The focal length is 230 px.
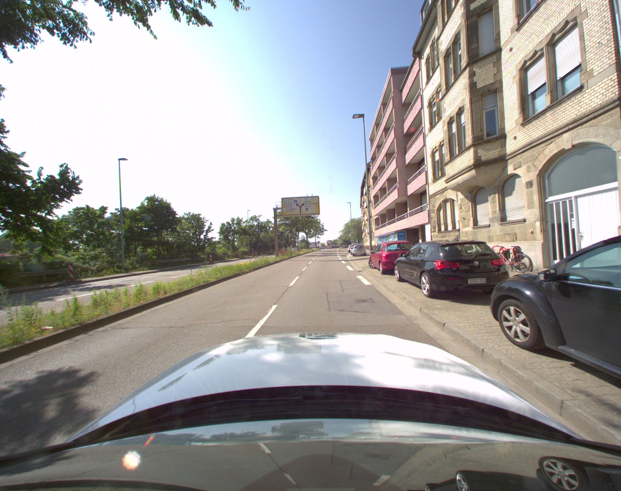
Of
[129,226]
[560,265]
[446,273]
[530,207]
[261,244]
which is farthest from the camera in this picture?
[261,244]

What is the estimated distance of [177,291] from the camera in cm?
776

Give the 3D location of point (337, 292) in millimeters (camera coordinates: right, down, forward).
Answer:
(735, 1551, 7630)

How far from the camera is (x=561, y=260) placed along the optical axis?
251 centimetres

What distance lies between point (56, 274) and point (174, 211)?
13.4 m

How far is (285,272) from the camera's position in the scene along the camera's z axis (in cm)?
1418

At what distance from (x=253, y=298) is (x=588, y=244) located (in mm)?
6745

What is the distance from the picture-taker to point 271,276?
12501 millimetres

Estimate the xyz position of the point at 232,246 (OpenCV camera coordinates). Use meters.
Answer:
(-16.84, 0.38, 47.47)

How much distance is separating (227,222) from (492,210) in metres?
43.8

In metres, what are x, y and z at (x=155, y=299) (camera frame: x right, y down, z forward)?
(-4.61, 1.58, 6.74)

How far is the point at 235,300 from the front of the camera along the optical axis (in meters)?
6.89

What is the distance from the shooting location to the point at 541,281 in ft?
8.55

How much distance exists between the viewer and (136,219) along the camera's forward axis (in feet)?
83.8

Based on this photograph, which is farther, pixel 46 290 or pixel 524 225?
pixel 46 290

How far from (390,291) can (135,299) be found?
7488mm

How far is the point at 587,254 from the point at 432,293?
11.9 ft

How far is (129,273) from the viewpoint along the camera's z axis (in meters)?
19.6

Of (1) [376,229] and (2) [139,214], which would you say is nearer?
(2) [139,214]

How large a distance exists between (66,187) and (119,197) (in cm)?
511

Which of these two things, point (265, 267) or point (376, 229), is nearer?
point (265, 267)

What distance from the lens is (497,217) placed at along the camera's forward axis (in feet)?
32.4

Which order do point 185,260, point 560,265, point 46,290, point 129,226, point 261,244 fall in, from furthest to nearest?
point 261,244, point 185,260, point 129,226, point 46,290, point 560,265
